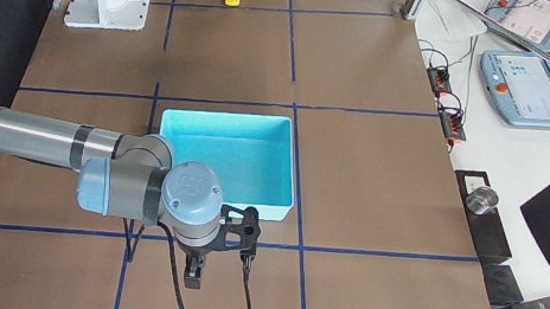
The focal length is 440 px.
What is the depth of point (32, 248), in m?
1.007
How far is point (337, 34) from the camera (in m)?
1.402
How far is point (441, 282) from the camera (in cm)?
96.3
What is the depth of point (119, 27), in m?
1.410
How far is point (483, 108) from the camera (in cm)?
136.5
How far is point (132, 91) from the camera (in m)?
1.266
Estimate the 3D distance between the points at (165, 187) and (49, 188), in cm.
65.3
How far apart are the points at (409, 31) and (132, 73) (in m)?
0.890
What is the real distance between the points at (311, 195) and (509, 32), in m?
1.003
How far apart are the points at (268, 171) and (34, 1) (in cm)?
104.2
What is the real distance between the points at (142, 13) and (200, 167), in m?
0.991
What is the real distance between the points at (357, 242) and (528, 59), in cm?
96.9
